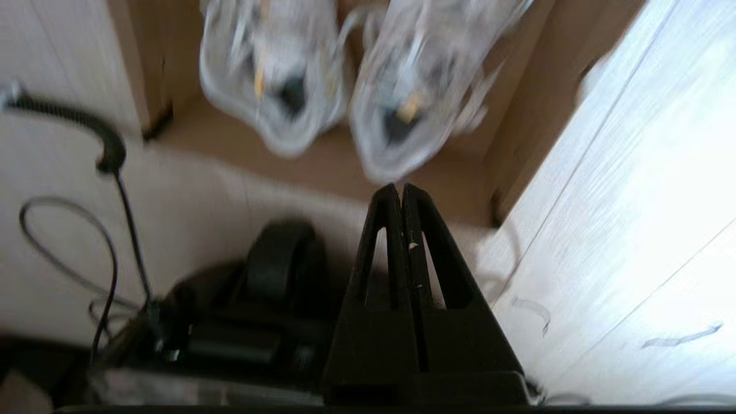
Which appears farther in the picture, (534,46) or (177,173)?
(177,173)

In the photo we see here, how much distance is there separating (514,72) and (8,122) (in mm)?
666

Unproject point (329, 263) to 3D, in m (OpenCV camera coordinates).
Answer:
(-0.067, 0.089, 0.605)

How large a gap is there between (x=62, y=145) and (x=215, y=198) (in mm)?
227

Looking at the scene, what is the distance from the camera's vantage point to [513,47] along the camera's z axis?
13.18 inches

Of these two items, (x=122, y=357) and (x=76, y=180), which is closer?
(x=122, y=357)

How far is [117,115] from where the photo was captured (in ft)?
1.575

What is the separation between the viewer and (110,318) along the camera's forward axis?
2.815ft

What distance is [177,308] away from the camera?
0.403 meters

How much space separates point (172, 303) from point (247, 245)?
220mm

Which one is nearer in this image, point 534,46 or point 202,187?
point 534,46

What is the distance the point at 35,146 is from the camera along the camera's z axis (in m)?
0.540

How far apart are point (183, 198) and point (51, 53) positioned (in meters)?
0.233

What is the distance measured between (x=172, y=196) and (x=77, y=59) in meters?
0.214

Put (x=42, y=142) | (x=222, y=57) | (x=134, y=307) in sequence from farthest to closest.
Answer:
1. (x=134, y=307)
2. (x=42, y=142)
3. (x=222, y=57)

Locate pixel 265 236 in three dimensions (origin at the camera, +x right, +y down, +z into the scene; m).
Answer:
(-0.141, 0.037, 0.496)

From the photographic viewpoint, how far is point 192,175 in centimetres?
53.4

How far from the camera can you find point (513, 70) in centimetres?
34.9

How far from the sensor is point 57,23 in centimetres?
40.7

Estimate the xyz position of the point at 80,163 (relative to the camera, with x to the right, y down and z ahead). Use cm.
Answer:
(-43.6, -6.8, 54.9)

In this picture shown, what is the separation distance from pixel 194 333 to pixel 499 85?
396 millimetres

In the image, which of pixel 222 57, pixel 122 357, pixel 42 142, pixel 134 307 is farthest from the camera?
pixel 134 307

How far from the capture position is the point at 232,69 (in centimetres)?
27.4
